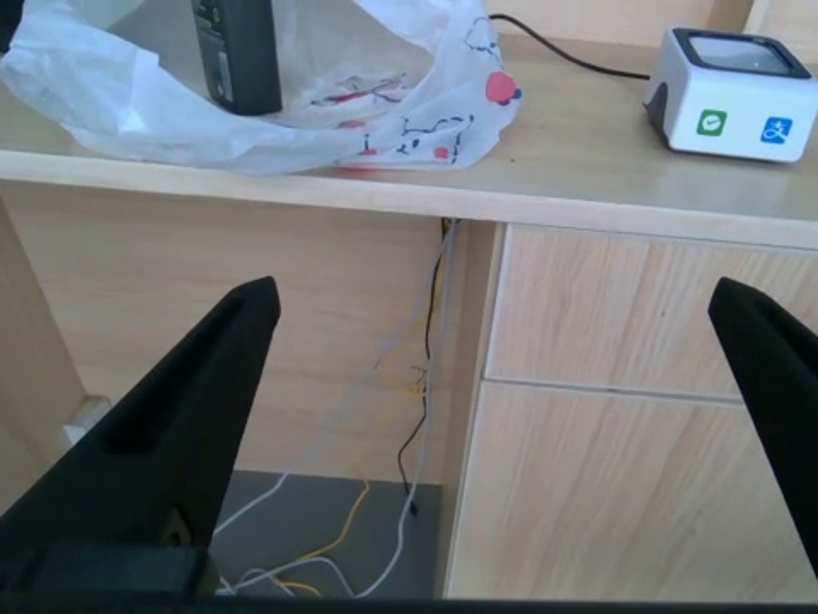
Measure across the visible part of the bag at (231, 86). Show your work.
Real size ≈ 28.2 cm
Edge pixels: (7, 86), (515, 86)
Size in pixels = 515 - 7 = 508 px
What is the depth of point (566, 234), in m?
0.344
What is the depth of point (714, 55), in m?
0.404
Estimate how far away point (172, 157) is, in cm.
27.9
